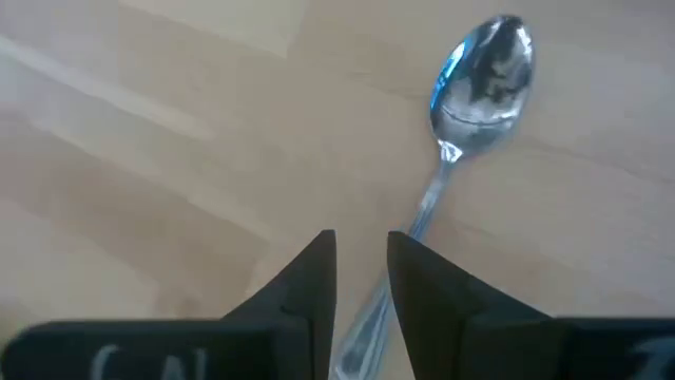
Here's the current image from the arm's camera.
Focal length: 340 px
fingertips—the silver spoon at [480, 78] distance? approx. 10.5 centimetres
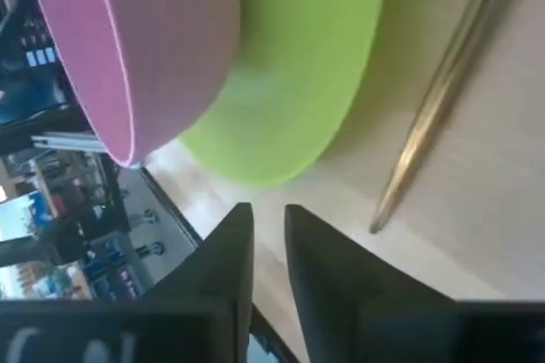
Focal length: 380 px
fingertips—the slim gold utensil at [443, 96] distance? approx. 6.7 centimetres
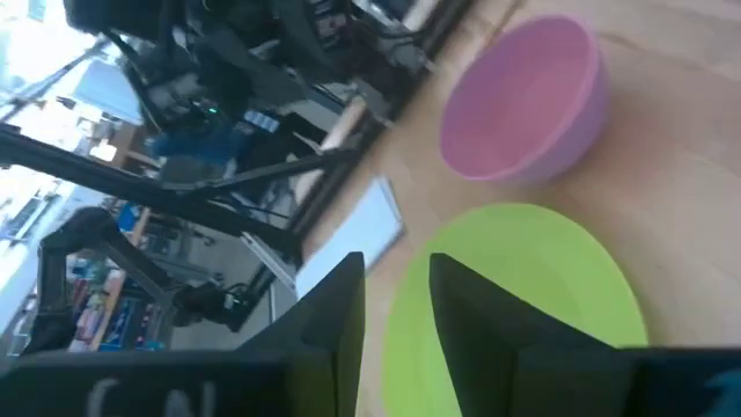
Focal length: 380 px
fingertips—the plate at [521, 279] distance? approx. 24.3 centimetres
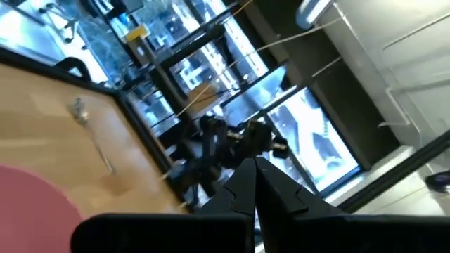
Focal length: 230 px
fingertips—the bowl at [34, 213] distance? approx. 23.6 centimetres
